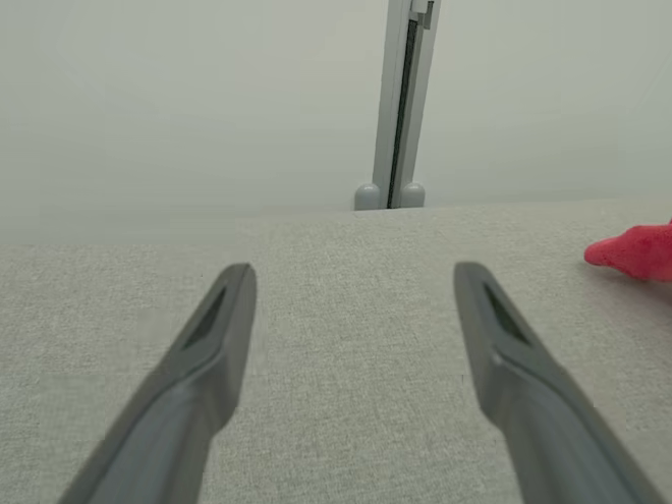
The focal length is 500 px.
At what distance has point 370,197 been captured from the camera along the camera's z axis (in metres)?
0.795

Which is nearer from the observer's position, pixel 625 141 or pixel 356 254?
pixel 356 254

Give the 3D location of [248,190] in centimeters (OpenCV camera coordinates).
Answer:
(-13.0, -9.2, 76.0)

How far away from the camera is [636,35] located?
712mm

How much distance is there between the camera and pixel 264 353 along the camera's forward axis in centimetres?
27.9

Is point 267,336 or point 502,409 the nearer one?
point 502,409

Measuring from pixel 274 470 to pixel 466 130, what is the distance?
652mm

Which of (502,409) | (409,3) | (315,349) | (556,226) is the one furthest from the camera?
(409,3)

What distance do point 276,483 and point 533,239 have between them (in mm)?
287

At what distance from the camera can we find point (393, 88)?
71.2cm

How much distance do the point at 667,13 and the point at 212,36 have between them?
0.658 meters

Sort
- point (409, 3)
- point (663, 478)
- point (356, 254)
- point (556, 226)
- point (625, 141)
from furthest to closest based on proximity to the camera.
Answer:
1. point (625, 141)
2. point (409, 3)
3. point (556, 226)
4. point (356, 254)
5. point (663, 478)

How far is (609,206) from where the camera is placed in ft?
1.595

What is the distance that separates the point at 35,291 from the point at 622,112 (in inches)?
33.11

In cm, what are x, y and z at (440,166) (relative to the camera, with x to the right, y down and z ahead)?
(16.7, -13.7, 79.1)

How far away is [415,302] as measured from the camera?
1.047 feet

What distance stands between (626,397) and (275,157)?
580 mm

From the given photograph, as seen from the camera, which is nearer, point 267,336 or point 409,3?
point 267,336

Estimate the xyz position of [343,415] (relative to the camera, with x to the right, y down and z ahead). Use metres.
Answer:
(0.004, 0.079, 0.244)

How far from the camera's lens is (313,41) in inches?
25.75

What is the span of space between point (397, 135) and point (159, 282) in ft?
1.690

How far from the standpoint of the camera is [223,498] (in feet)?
0.688

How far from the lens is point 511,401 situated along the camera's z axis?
78 millimetres
